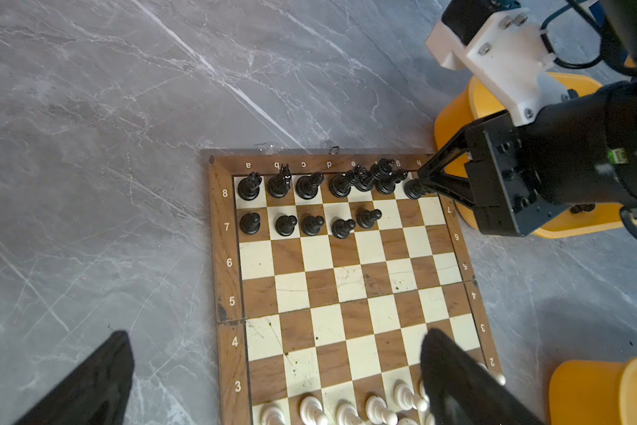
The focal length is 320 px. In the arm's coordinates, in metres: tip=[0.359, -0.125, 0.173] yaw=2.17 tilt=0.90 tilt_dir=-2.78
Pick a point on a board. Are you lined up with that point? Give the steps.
Board: pixel (329, 307)
Spot straight below the gripper: (216, 329)
Offset right in the picture ≈ 0.087 m
Offset up in the picture ≈ 0.012 m
Picture right, in the arm's axes = (cos(yaw), sin(yaw)) = (cos(2.17), sin(2.17)) = (-0.564, 0.826)
Picture up, in the arm's axes = (-sin(yaw), cos(yaw)) = (-0.826, -0.564)
Move = offset right × picture right + offset up × picture up = 0.087 × (-0.564, 0.826) + 0.012 × (-0.826, -0.564) = (-0.059, 0.065) m
Goal = tip + move = (0.359, -0.125) + (-0.059, 0.065) = (0.300, -0.060) m
Distance to move = √((-0.059)² + 0.065²) = 0.088 m
Lined up (within 0.02 m)? 0.088 ≥ 0.02, so no
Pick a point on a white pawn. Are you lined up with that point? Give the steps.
White pawn: pixel (379, 413)
Spot straight below the gripper: (216, 329)
Offset right in the picture ≈ 0.119 m
Offset up in the picture ≈ -0.053 m
Picture right, in the arm's axes = (cos(yaw), sin(yaw)) = (cos(2.17), sin(2.17)) = (-0.564, 0.826)
Picture up, in the arm's axes = (-sin(yaw), cos(yaw)) = (-0.826, -0.564)
Move = offset right × picture right + offset up × picture up = 0.119 × (-0.564, 0.826) + (-0.053) × (-0.826, -0.564) = (-0.023, 0.128) m
Goal = tip + move = (0.359, -0.125) + (-0.023, 0.128) = (0.336, 0.003) m
Distance to move = √((-0.023)² + 0.128²) = 0.130 m
Lined up (within 0.02 m)? 0.130 ≥ 0.02, so no
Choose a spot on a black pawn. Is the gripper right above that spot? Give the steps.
Black pawn: pixel (250, 221)
Spot straight below the gripper: (216, 329)
Offset right in the picture ≈ 0.019 m
Offset up in the picture ≈ 0.069 m
Picture right, in the arm's axes = (cos(yaw), sin(yaw)) = (cos(2.17), sin(2.17)) = (-0.564, 0.826)
Picture up, in the arm's axes = (-sin(yaw), cos(yaw)) = (-0.826, -0.564)
Move = offset right × picture right + offset up × picture up = 0.019 × (-0.564, 0.826) + 0.069 × (-0.826, -0.564) = (-0.068, -0.023) m
Goal = tip + move = (0.359, -0.125) + (-0.068, -0.023) = (0.291, -0.148) m
Distance to move = √((-0.068)² + (-0.023)²) = 0.072 m
Lined up (within 0.02 m)? 0.072 ≥ 0.02, so no
